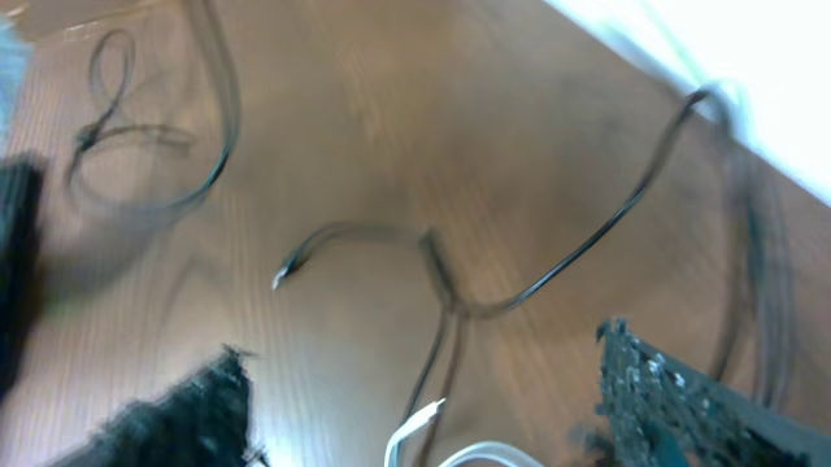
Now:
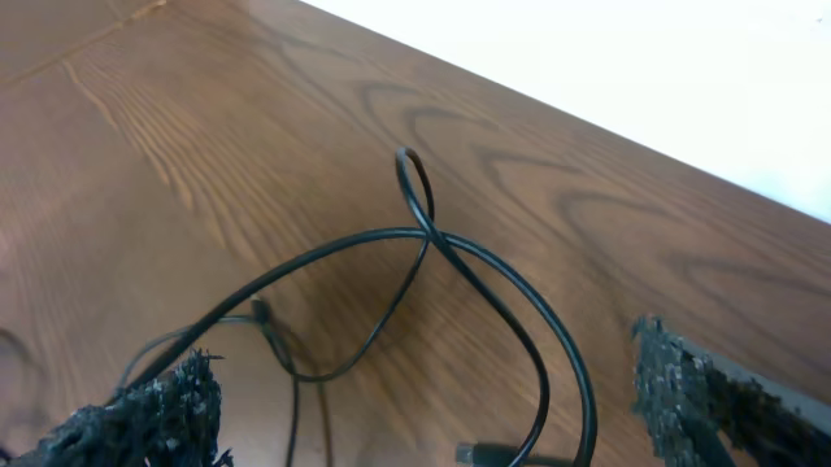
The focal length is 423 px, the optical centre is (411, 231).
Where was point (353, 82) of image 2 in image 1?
[564, 64]
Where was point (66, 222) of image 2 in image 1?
[270, 110]
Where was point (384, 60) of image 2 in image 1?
[603, 51]
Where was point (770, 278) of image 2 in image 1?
out of view
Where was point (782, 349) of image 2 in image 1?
out of view
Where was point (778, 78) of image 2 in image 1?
out of view
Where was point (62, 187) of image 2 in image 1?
[273, 78]
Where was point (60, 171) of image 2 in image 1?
[274, 64]
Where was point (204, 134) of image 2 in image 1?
[406, 70]
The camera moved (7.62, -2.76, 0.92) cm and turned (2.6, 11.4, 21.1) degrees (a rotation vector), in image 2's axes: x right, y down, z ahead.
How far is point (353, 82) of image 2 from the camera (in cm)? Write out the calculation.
Match in image 1: (564, 64)
Lens distortion: small
With the camera's turn undone = (564, 64) rotated by (-2.6, -11.4, -21.1) degrees = (412, 64)
Disparity in x = 412 − 353 = 59 px
Pixels from centre = 412 − 411 = 1 px
Depth = (focal length × move right − pixels from centre × move ahead) / disparity = (423 × 7.62 − 1 × 0.92) / 59 = (3223.26 − 0.92) / 59 = 3222.34 / 59 = 54.6 cm
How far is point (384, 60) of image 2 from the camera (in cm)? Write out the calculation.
Match in image 1: (603, 51)
Lens distortion: small
With the camera's turn undone = (603, 51) rotated by (-2.6, -11.4, -21.1) degrees = (441, 43)
Disparity in x = 441 − 384 = 57 px
Pixels from centre = 441 − 411 = 30 px
Depth = (focal length × move right − pixels from centre × move ahead) / disparity = (423 × 7.62 − 30 × 0.92) / 57 = (3223.26 − 27.6) / 57 = 3195.66 / 57 = 56.1 cm
